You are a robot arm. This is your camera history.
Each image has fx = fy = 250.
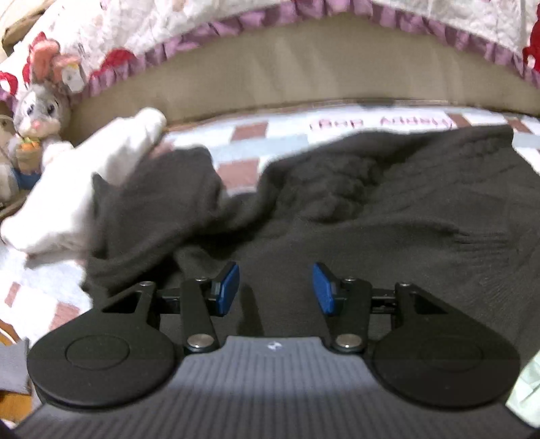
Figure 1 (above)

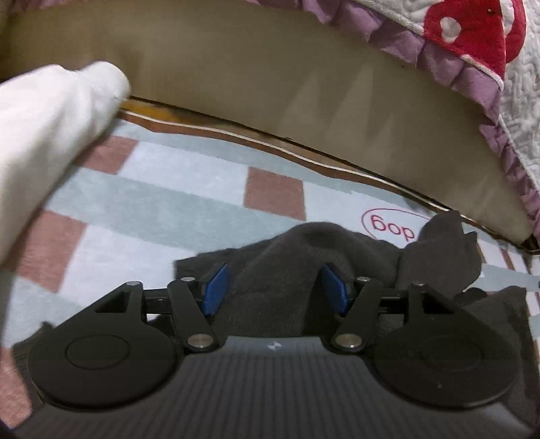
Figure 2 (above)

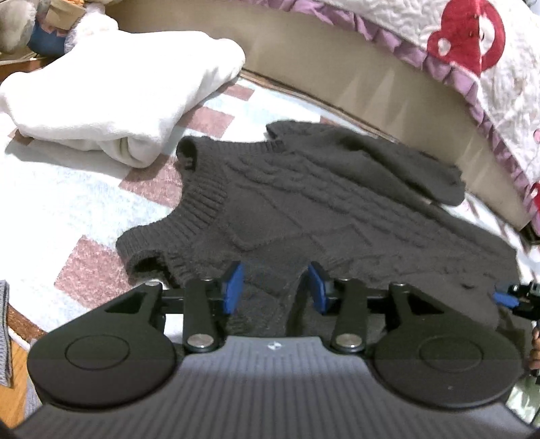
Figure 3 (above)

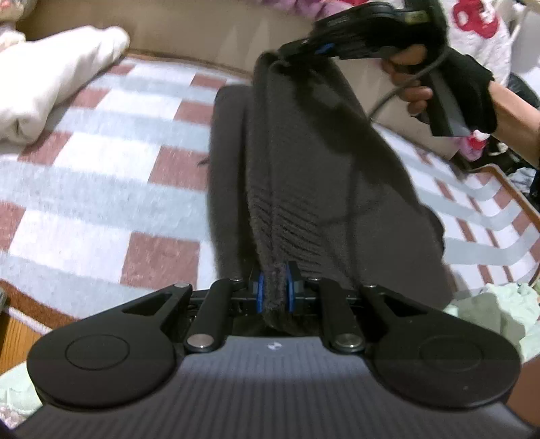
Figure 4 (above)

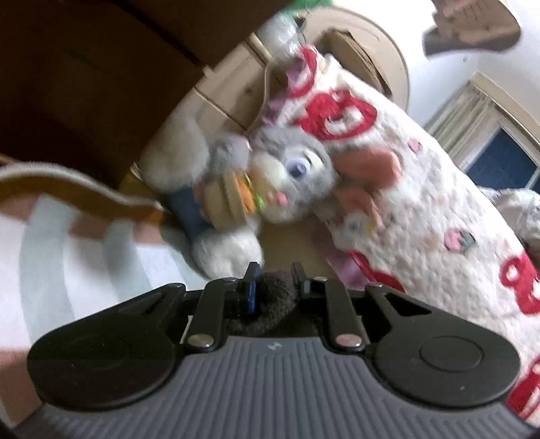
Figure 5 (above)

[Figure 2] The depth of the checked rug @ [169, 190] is 22.8 cm.
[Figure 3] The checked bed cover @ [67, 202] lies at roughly 19.1 cm from the camera.
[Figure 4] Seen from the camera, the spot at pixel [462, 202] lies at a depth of 57.3 cm.
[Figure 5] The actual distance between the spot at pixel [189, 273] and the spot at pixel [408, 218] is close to 46.2 cm.
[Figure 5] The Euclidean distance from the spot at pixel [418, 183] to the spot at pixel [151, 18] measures 58.7 cm.
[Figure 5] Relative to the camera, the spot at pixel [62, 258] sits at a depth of 21.6 cm.
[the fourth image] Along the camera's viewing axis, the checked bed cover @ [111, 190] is 23.3 cm out.
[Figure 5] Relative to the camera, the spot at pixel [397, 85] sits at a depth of 125.4 cm.
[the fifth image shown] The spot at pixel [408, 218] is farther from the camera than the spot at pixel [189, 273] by 7.5 cm.
